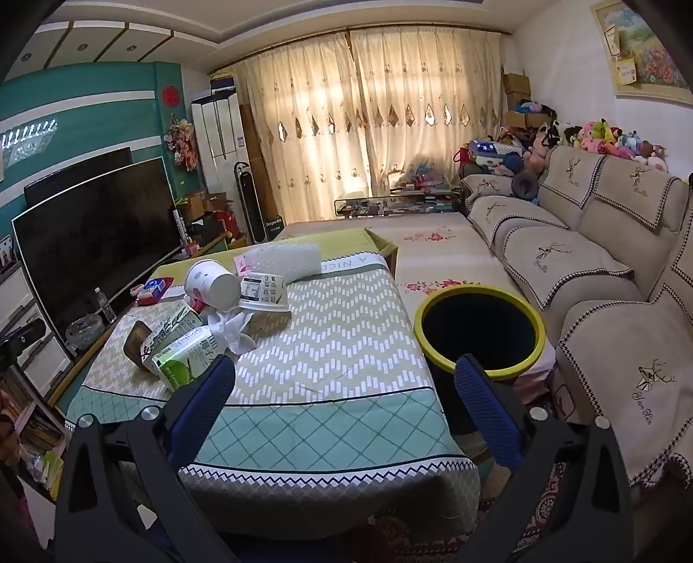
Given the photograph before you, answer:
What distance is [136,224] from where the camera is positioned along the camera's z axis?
156.1cm

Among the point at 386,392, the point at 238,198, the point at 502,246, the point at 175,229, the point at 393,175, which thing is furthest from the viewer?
the point at 393,175

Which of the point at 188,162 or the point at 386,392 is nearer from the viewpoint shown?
the point at 386,392

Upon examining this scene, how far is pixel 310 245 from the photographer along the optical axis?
50.1cm

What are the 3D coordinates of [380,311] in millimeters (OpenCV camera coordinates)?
(53, 42, 391)

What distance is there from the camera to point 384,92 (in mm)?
2261

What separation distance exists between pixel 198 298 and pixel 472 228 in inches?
84.26

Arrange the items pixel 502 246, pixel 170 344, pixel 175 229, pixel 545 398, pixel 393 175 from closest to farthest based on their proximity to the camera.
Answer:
pixel 170 344
pixel 545 398
pixel 502 246
pixel 175 229
pixel 393 175

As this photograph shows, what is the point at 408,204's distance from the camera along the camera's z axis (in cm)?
254.8

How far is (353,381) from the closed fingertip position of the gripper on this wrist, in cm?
17.4

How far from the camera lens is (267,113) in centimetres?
248.6

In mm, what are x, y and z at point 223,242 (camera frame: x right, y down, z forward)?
(-1115, -379, 2269)

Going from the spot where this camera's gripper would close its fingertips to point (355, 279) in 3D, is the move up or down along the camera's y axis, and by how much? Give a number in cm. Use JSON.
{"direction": "up", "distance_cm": 4.3}

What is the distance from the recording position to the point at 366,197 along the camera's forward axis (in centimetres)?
286.0

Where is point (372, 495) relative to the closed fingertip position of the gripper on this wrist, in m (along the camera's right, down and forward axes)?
(0.023, 0.146, 0.045)

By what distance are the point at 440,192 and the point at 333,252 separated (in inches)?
89.36

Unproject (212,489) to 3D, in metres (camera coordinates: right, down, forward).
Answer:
(-0.127, 0.200, 0.175)

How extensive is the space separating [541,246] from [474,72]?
2.286 meters

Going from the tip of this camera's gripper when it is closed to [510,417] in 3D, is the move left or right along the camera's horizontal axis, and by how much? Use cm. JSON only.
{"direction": "right", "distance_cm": 5.0}

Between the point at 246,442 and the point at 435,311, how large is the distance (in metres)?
0.387

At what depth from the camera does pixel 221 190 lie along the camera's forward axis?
245.5 centimetres

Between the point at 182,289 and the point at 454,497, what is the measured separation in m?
0.647

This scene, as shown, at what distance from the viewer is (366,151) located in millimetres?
2694

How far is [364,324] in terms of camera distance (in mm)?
372

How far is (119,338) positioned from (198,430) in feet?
1.781

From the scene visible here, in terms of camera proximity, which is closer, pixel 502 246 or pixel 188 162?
pixel 502 246

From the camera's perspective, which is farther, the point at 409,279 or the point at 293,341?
the point at 409,279
